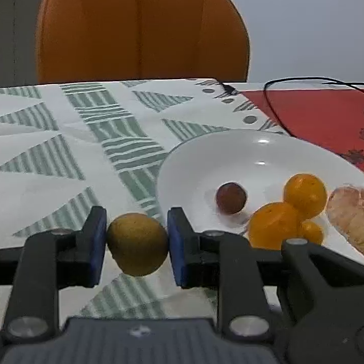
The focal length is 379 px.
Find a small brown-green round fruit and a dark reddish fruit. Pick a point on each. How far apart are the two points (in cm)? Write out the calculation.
Small brown-green round fruit: pixel (137, 244), depth: about 12.7 cm
Dark reddish fruit: pixel (231, 197), depth: about 28.4 cm
Gap in the image plane: about 7.3 cm
Depth gap = 28.4 - 12.7 = 15.7 cm
Distance = sqrt(gap in the image plane^2 + depth gap^2) = sqrt(7.3^2 + 15.7^2) = 17.3 cm
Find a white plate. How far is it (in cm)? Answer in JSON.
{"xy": [194, 163], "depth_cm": 31.0}
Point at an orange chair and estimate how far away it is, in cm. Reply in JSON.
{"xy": [140, 21], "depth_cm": 77.0}
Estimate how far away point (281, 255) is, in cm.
9.5
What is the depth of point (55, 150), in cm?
34.7
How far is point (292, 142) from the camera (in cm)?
34.1
